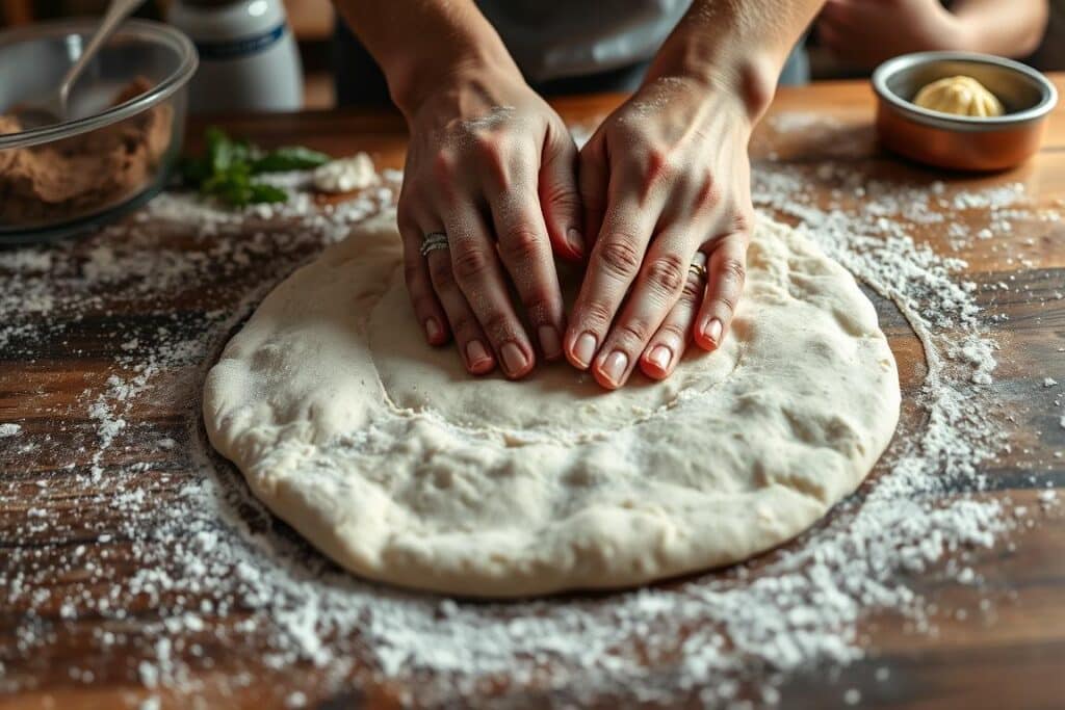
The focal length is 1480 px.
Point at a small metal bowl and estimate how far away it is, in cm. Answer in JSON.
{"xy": [953, 129], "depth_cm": 97.4}
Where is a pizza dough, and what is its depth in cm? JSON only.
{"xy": [549, 431], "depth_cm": 77.6}
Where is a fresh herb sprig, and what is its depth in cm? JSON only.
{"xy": [242, 167], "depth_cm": 101.4}
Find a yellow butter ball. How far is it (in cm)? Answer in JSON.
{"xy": [959, 97], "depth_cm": 99.0}
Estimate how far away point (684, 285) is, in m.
0.824
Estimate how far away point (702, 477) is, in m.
0.746
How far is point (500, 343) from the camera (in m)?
0.804
